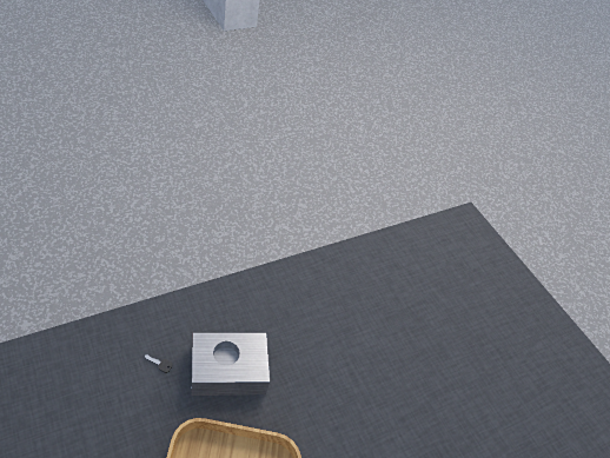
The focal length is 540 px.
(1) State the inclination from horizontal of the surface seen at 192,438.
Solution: 1 deg
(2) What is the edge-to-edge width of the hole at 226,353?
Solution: 3.9 cm
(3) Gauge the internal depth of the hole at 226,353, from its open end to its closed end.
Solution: 1.9 cm
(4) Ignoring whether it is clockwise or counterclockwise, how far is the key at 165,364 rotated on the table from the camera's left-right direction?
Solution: 22 deg
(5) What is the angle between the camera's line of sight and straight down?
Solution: 41 deg
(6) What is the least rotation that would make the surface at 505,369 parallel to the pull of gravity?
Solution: 90 deg
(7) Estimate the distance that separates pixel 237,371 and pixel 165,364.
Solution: 11.6 cm
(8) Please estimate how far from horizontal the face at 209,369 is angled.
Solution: 0 deg
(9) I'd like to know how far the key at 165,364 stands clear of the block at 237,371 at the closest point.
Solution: 2.9 cm
